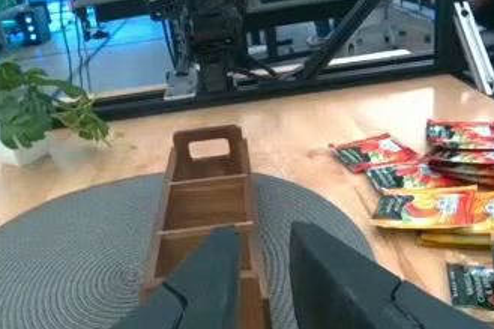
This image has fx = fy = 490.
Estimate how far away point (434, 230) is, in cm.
37.4
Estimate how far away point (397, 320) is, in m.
0.06
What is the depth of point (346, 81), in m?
0.74
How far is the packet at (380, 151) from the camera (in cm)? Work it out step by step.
Physical size ~ 7.3 cm
Edge pixels: (340, 159), (406, 146)
Apparent size = sqrt((406 - 340)**2 + (159 - 146)**2) = 67 px
Distance = focal length * physical size / apparent size = 490 * 7.3 / 67 = 53.4 cm
